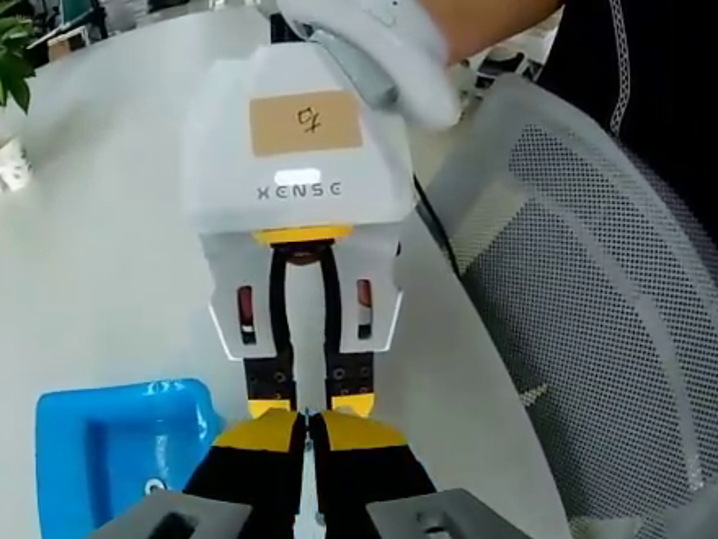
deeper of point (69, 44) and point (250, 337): point (69, 44)
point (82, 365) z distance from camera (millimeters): 200
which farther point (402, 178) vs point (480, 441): point (480, 441)
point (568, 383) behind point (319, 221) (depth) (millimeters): 146
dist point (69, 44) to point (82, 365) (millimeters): 2989
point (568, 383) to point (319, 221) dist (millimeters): 251
